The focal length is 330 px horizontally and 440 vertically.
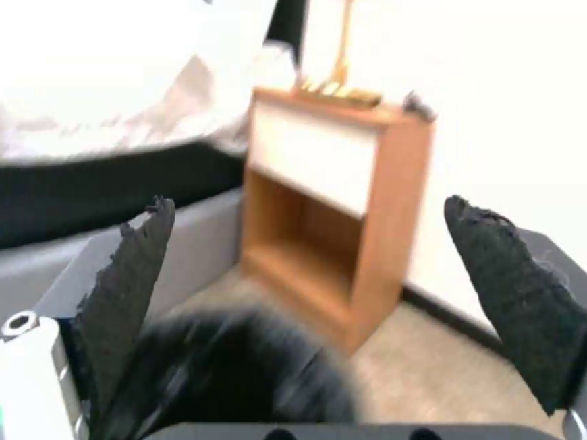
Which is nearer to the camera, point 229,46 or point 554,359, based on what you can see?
point 554,359

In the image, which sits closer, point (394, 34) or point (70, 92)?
point (70, 92)

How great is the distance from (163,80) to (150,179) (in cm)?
21.2

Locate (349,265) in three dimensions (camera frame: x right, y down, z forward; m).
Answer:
(0.172, 0.105, 1.027)

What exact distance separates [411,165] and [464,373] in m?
0.407

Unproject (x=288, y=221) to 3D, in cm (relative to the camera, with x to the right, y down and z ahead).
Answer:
(-1.8, 0.4, 112.8)

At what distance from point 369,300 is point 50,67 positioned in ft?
2.490

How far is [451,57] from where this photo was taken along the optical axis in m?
0.871

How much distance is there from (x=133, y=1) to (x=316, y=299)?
0.650 m

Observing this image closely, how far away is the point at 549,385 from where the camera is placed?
0.083 metres

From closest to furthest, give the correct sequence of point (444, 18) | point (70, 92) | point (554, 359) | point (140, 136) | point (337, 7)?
1. point (554, 359)
2. point (70, 92)
3. point (140, 136)
4. point (444, 18)
5. point (337, 7)

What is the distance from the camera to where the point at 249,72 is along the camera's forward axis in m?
0.985

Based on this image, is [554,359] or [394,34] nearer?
[554,359]

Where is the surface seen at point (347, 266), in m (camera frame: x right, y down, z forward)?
(0.164, 0.107, 1.018)

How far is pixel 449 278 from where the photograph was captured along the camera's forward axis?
947mm

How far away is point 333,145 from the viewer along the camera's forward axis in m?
0.747

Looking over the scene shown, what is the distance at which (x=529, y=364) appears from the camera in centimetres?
8.8

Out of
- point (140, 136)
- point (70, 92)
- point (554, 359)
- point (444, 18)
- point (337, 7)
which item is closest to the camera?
point (554, 359)

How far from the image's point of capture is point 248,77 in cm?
98.9

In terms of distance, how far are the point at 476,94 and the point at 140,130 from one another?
81.9cm

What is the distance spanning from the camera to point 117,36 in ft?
2.039

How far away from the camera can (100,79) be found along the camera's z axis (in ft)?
2.014
